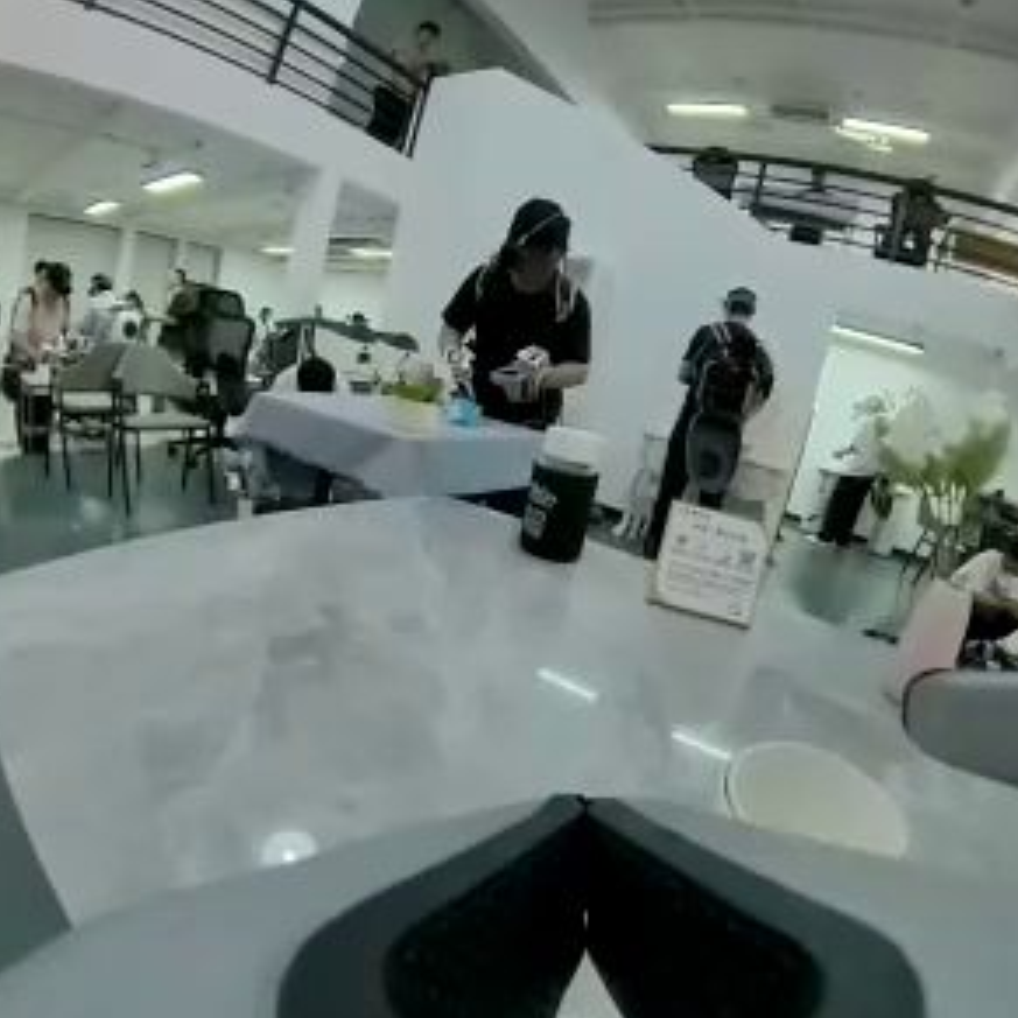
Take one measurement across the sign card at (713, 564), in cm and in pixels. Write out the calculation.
Physical span ~ 11.9 cm
Endpoints: (658, 551), (760, 576)
Span in the image = sqrt((760 - 658)**2 + (576 - 551)**2) = 105 px
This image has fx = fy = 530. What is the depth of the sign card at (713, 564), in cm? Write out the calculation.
Depth = focal length * physical span / span in the image = 530 * 11.9 / 105 = 60.1 cm
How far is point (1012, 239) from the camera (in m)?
3.813
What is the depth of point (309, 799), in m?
0.228
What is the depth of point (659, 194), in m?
3.454
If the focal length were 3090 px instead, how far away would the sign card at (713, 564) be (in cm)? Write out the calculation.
Depth = focal length * physical span / span in the image = 3090 * 11.9 / 105 = 350.2 cm
